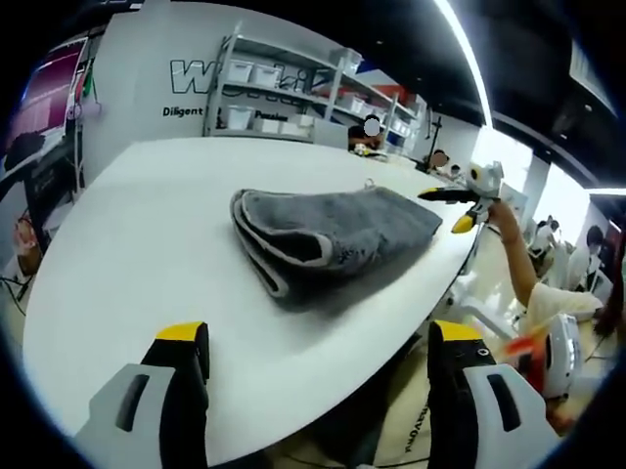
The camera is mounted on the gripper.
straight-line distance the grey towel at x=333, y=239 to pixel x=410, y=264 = 6.9in
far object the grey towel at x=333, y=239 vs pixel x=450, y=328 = the grey towel at x=333, y=239
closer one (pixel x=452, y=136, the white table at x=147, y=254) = the white table at x=147, y=254
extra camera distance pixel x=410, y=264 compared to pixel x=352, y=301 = 3.1in
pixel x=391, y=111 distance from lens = 120.0in
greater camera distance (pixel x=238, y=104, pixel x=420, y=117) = pixel x=420, y=117
